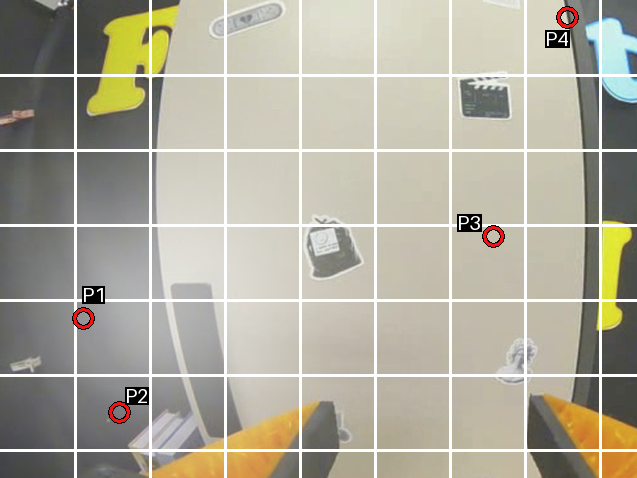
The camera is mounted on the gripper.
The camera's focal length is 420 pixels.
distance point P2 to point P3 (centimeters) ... 101
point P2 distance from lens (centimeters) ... 88
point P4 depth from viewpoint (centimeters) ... 29
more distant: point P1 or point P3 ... point P1
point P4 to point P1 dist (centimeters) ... 108
